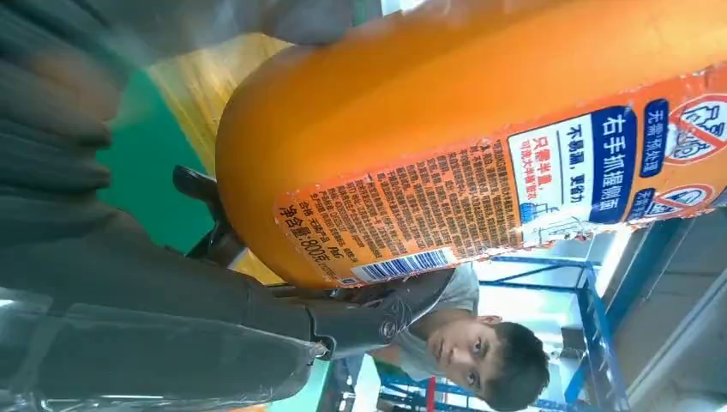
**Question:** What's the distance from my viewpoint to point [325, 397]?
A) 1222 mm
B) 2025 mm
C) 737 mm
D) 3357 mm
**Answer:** C)

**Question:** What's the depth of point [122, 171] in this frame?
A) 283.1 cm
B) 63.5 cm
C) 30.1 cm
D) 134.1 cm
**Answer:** C)

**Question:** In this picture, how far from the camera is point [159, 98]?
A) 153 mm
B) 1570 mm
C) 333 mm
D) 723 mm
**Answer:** C)

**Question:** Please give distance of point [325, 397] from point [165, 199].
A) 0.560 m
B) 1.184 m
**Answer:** A)

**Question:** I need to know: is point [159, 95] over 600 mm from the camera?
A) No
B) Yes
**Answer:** A)

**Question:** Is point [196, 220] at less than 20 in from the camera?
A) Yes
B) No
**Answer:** A)

